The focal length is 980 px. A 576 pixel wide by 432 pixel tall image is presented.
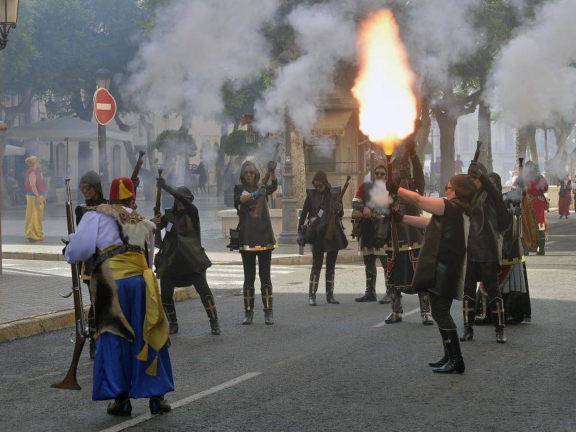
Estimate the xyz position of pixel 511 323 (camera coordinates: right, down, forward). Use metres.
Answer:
(2.44, 1.17, 10.67)

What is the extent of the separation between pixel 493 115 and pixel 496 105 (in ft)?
149

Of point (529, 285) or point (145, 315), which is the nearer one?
point (145, 315)

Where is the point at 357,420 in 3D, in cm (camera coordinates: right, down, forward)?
(46, 136, 649)

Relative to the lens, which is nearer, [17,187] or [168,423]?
[168,423]

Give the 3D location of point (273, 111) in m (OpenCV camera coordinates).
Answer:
(-0.33, -2.36, 22.17)

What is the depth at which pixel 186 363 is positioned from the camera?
867cm

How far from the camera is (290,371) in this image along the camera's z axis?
818 centimetres

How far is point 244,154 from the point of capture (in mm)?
41741

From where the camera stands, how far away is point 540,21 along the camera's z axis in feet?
52.5

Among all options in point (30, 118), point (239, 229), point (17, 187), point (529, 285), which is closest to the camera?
point (239, 229)

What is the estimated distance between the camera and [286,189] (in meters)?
21.1

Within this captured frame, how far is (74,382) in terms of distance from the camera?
734 centimetres

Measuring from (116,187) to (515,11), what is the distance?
51.1 ft

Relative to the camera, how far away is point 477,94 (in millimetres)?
35474

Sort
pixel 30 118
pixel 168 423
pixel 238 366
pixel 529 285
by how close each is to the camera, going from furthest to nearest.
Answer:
pixel 30 118, pixel 529 285, pixel 238 366, pixel 168 423

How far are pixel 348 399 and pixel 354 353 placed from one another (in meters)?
1.90

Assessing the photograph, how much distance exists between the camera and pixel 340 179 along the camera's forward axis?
28.6 meters

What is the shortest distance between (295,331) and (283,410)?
3.68 m

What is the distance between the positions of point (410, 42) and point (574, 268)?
233 inches

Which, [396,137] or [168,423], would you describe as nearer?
[168,423]

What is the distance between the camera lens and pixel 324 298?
43.1 ft

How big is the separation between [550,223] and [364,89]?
1970cm
